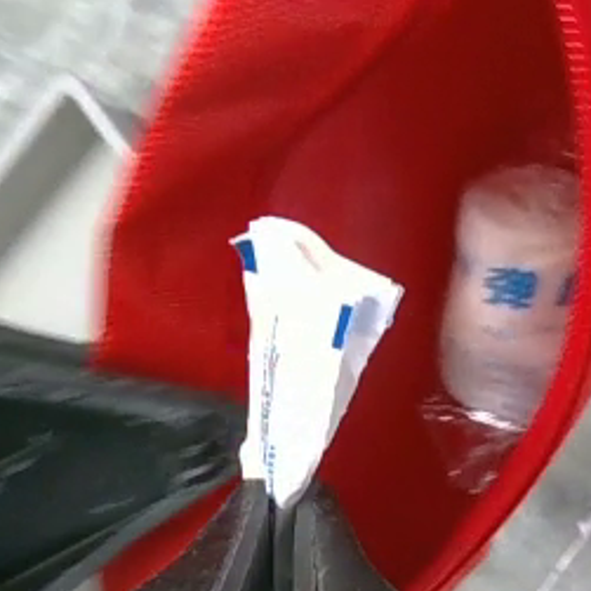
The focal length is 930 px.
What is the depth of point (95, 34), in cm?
39.1
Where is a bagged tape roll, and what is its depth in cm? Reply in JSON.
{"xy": [519, 215], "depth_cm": 17.7}
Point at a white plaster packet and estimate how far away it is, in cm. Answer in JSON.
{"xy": [319, 309], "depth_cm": 12.7}
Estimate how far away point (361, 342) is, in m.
0.13
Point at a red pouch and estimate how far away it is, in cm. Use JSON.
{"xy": [413, 15], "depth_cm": 12.4}
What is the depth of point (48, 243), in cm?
40.8
